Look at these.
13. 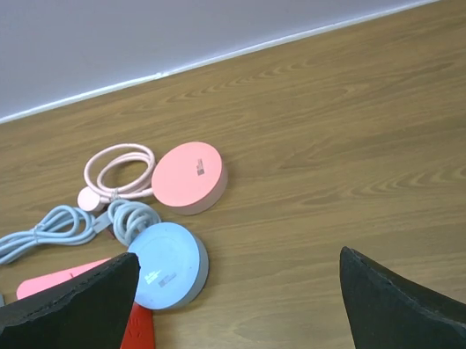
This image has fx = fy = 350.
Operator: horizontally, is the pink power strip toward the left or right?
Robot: left
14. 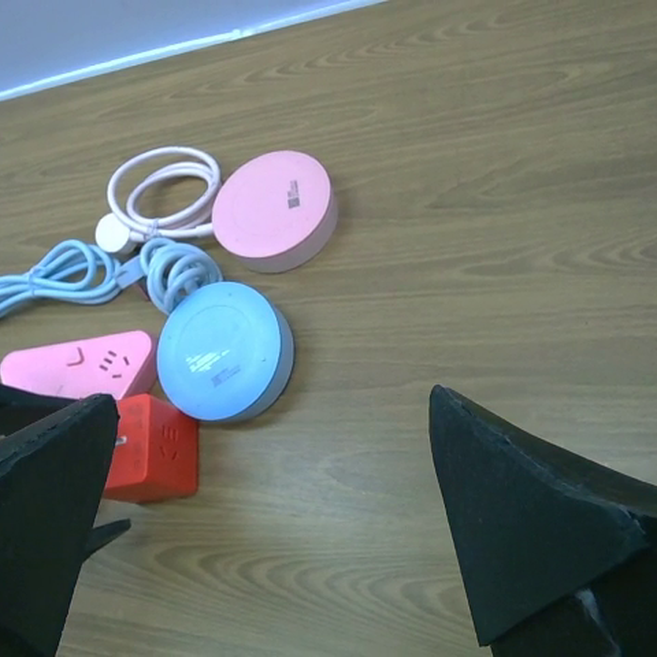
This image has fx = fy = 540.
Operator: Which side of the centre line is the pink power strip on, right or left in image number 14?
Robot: left
